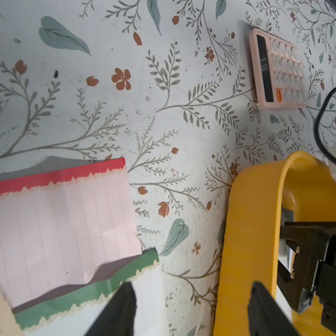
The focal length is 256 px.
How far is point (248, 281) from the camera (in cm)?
20.1
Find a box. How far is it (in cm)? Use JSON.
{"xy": [252, 222], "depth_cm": 21.2}
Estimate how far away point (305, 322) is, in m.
0.300
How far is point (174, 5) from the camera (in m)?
0.233
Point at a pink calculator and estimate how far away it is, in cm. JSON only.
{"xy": [277, 68], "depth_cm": 31.8}
